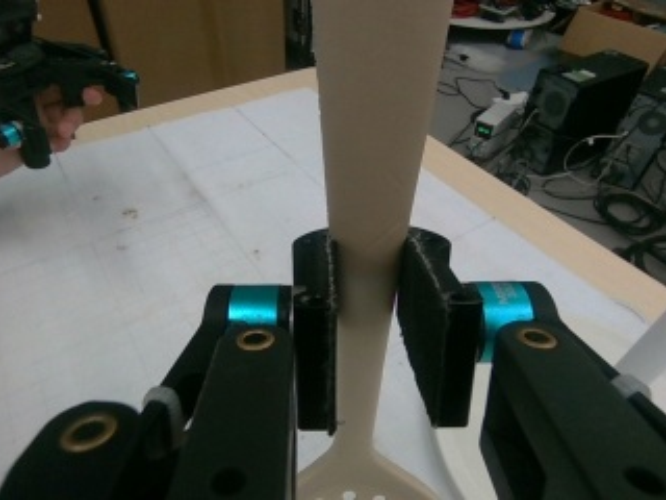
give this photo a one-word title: grip
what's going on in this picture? a black robot gripper is holding a beige utensil by its handle over a white-covered table, with a hand and some computer gear in the background.
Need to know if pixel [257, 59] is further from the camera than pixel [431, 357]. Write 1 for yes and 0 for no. 1
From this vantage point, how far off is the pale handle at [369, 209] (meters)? 0.087
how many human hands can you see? just one
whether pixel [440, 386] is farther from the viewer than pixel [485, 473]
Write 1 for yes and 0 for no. 0
